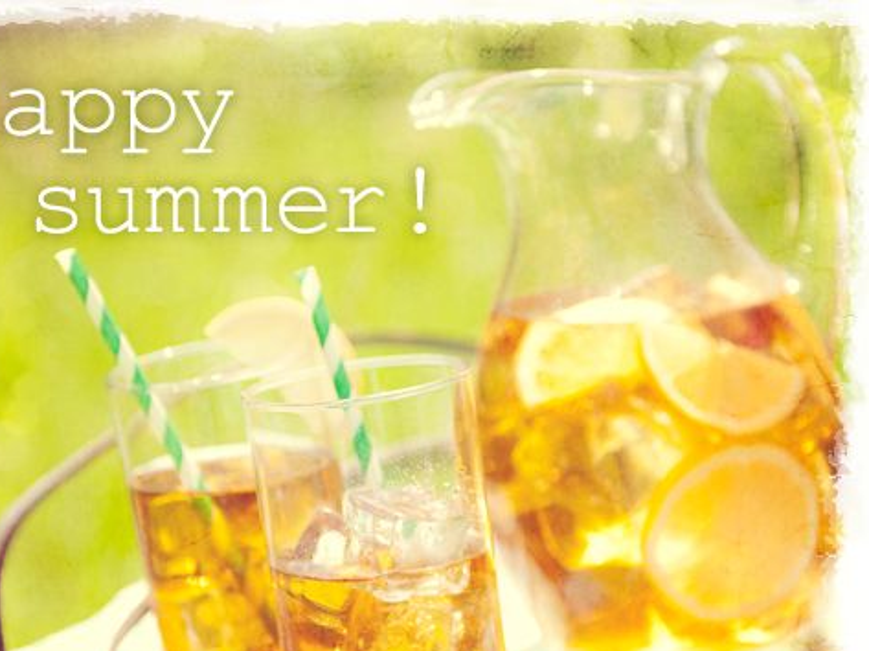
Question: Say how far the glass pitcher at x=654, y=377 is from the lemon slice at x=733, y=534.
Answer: I'd say 58 mm.

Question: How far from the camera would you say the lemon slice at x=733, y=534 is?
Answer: About 773 mm from the camera.

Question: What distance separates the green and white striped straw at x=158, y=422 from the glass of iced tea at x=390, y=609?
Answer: About 109 mm.

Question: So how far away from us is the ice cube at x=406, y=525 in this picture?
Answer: That's 714 mm.

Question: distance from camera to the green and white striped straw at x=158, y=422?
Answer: Its depth is about 764 mm.

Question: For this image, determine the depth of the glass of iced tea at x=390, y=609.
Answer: It's roughly 710 mm from the lens.

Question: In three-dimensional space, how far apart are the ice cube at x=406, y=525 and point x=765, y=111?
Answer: ~229 mm

